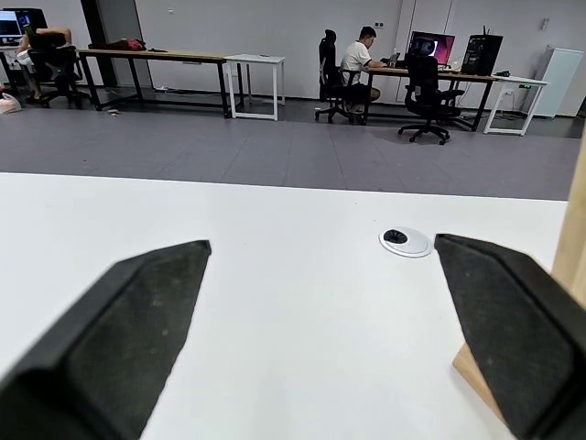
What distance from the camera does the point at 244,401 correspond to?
0.179 metres

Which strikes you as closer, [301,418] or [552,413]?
[552,413]

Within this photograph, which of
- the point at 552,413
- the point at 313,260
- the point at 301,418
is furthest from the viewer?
the point at 313,260

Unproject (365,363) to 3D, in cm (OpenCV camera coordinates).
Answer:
(4.2, 9.6, 20.7)

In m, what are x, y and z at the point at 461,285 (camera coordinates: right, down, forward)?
(0.045, 0.015, 0.083)

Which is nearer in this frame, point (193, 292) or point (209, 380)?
point (193, 292)

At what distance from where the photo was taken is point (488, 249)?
0.074 m

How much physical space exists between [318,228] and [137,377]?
0.302 metres

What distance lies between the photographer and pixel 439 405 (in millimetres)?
185

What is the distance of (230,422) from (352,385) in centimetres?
8.2

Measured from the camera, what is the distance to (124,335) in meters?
0.057

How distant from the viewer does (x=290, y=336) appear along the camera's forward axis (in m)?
0.221

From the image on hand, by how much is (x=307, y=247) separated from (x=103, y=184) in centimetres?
33.8

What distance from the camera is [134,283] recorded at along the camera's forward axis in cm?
6.1

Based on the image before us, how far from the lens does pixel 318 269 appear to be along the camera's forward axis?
0.291 m

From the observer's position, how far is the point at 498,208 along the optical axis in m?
0.444

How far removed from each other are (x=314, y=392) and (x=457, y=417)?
9.3 centimetres

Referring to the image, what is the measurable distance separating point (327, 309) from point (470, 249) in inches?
7.12

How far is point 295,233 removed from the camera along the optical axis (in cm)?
34.2

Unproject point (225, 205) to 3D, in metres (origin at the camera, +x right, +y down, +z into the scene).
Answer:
(-0.118, -0.040, 0.389)

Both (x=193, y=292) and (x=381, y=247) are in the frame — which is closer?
(x=193, y=292)

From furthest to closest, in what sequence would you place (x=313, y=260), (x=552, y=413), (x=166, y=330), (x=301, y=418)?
(x=313, y=260), (x=301, y=418), (x=166, y=330), (x=552, y=413)

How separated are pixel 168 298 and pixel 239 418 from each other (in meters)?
0.138
